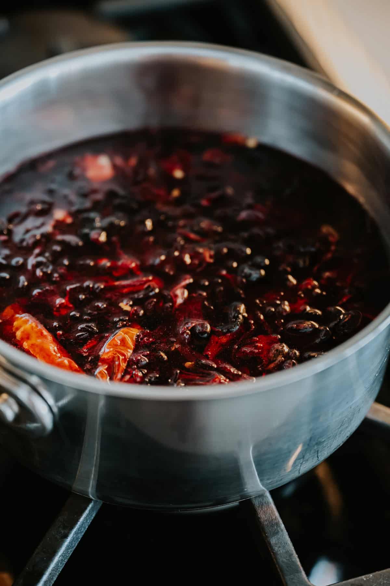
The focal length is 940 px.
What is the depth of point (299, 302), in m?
0.45
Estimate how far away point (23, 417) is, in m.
0.36
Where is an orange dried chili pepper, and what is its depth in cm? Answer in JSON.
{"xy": [116, 354], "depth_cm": 41.0}
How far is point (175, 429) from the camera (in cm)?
35.6
